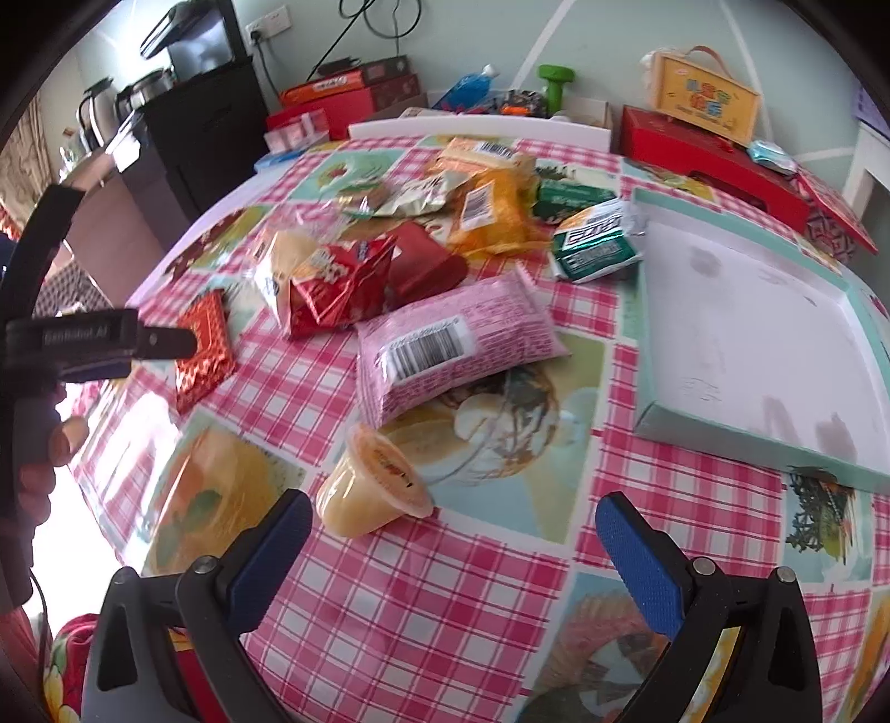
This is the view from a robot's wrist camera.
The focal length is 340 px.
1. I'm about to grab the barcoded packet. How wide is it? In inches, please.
Close to 2 inches.
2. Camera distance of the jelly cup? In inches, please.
Estimated at 5 inches.
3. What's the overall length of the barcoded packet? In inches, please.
Approximately 4 inches.
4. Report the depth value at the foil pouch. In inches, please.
Looks like 7 inches.
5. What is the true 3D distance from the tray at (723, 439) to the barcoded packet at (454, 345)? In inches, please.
It comes to 5 inches.
